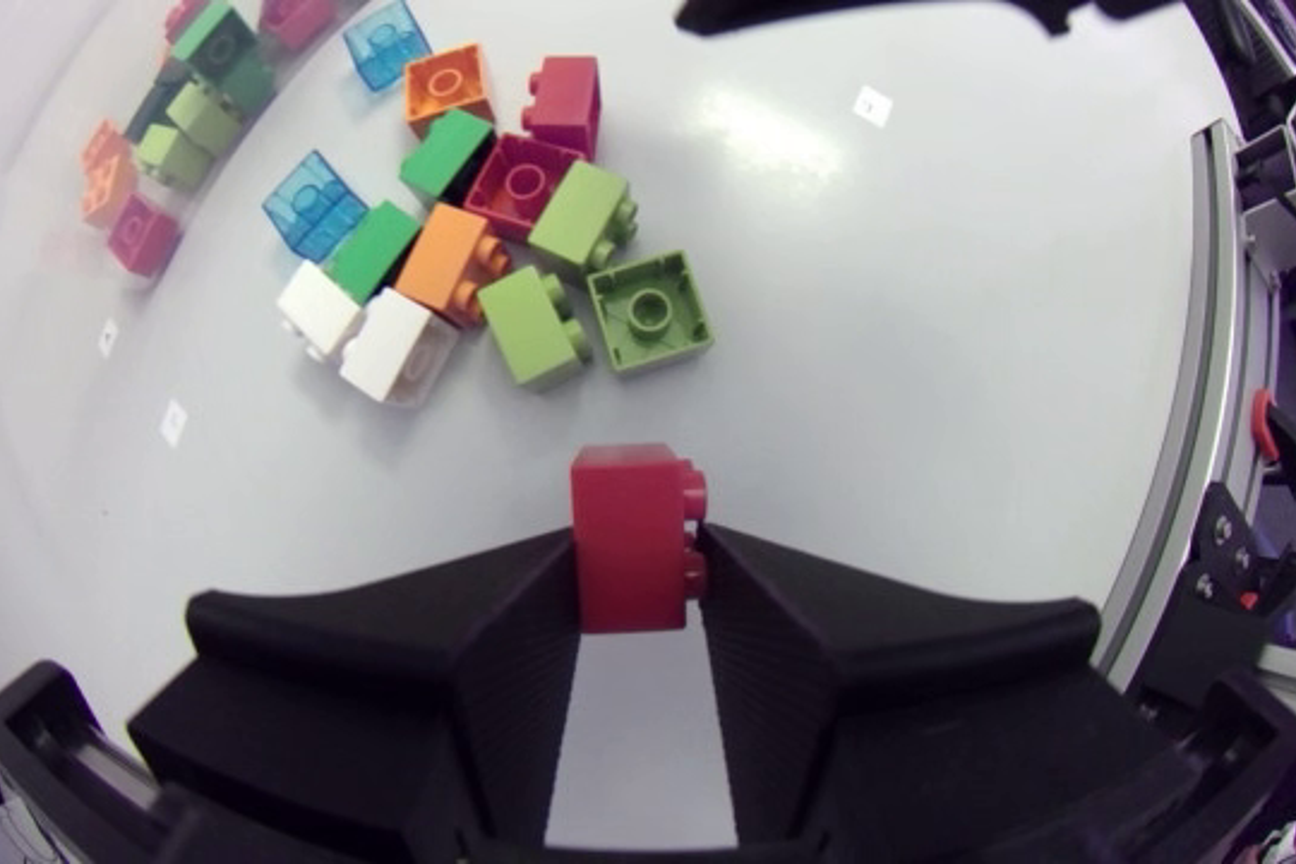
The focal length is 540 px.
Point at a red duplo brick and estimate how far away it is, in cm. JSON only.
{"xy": [642, 488], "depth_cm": 9.3}
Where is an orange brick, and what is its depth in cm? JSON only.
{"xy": [459, 260], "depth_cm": 15.6}
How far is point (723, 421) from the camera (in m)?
0.18
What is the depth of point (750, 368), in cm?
18.5
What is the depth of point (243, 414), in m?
0.18
